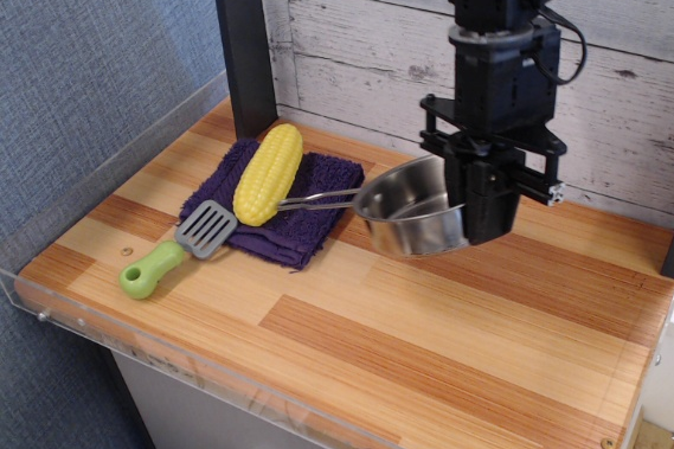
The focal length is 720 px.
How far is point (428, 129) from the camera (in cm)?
40.5
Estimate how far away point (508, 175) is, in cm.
35.9
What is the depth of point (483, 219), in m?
0.374
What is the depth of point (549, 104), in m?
0.368
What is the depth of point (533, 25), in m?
0.351
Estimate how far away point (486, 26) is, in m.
0.331
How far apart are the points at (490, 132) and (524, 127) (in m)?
0.017
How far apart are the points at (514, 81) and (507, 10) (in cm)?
3.6
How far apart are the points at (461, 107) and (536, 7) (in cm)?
5.9
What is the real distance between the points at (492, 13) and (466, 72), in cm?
3.2
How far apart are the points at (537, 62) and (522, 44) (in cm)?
2.1
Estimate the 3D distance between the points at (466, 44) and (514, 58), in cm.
2.6
